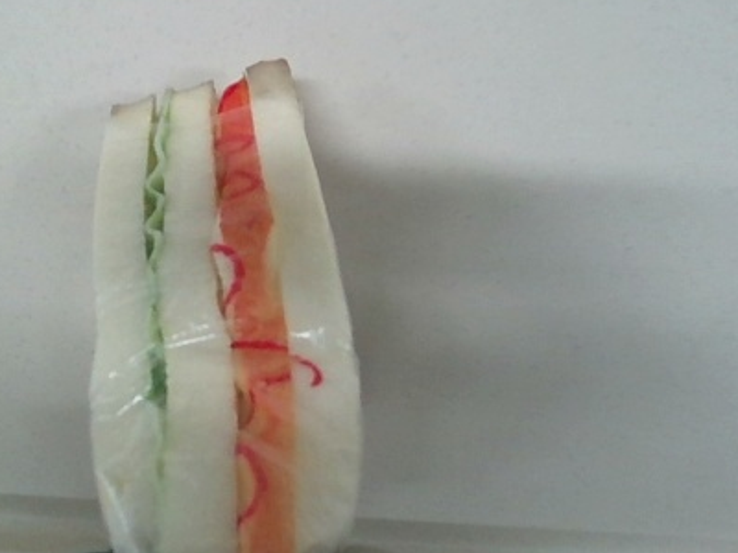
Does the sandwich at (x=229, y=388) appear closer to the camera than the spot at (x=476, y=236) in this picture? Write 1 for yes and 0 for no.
1

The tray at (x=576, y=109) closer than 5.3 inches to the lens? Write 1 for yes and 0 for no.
0

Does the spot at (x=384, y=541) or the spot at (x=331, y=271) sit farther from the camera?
spot at (x=384, y=541)

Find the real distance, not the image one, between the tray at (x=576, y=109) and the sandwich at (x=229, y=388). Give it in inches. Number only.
5.2

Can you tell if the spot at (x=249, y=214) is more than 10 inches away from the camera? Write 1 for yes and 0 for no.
0

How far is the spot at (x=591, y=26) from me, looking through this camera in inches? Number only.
8.1

